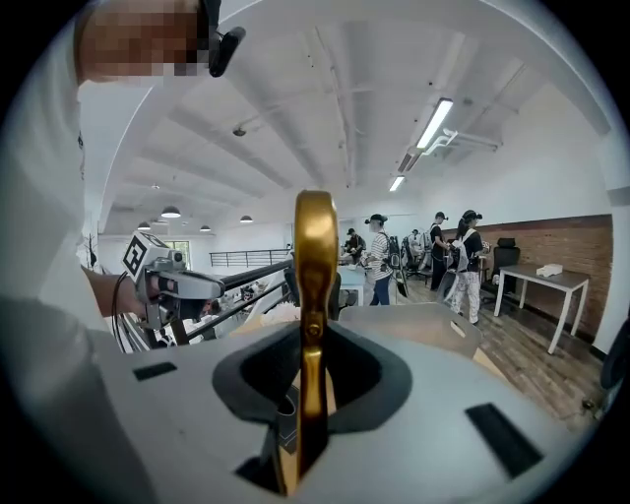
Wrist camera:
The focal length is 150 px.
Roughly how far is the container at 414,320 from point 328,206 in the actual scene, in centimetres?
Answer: approx 57.8 centimetres
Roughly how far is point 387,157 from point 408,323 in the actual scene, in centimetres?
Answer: approx 436.9 centimetres
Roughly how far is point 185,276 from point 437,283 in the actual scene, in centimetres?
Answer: approx 432.6 centimetres
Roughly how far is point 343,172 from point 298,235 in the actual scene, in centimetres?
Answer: approx 545.1 centimetres
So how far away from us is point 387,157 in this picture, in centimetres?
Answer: 341.2 centimetres, roughly.
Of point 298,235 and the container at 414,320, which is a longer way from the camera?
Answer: I think the container at 414,320.
